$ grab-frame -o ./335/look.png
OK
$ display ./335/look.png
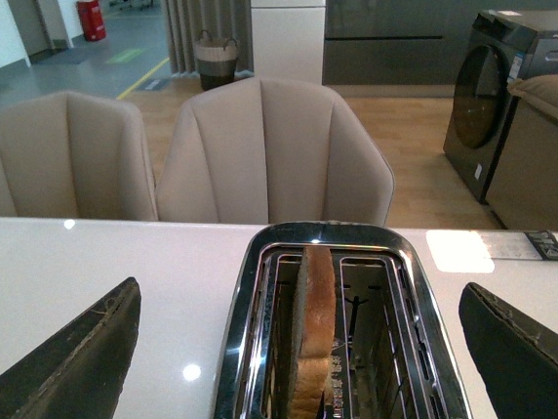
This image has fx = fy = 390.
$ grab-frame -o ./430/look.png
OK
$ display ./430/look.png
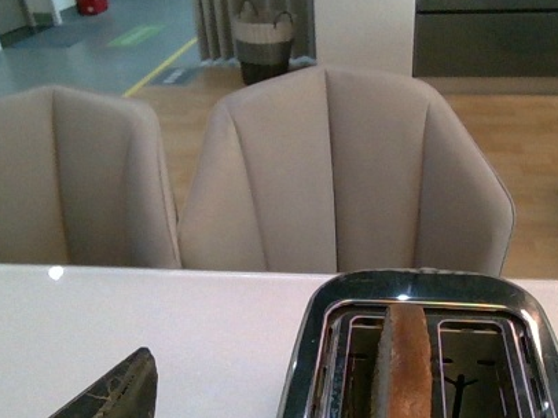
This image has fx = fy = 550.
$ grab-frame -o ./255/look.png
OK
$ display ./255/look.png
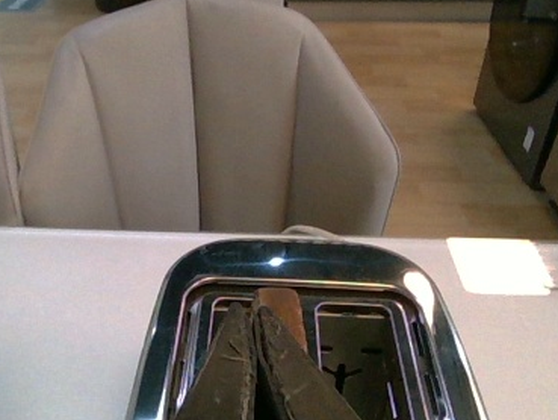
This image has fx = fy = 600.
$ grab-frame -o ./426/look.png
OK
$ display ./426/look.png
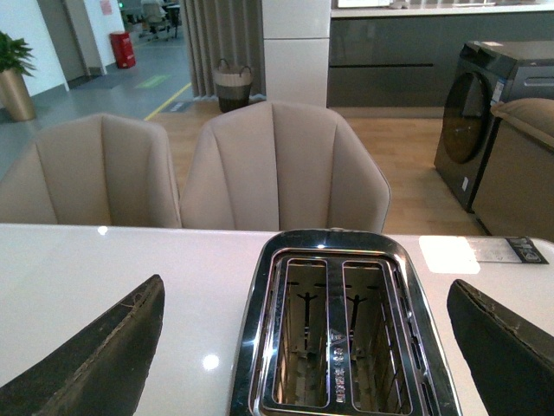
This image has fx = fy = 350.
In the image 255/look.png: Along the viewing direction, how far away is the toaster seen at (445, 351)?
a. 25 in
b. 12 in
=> b.
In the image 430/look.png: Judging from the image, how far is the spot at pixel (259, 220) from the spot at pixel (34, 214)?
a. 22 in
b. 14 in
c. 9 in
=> b.
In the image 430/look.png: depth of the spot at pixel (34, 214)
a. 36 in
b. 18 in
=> a.
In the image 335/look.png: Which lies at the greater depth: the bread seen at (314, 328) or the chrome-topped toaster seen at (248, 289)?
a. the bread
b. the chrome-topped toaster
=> b.
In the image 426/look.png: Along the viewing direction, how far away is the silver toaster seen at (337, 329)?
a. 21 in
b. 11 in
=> b.
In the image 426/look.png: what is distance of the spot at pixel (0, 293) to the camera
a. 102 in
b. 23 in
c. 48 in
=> b.
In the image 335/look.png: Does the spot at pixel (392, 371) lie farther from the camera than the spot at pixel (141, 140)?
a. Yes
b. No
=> b.
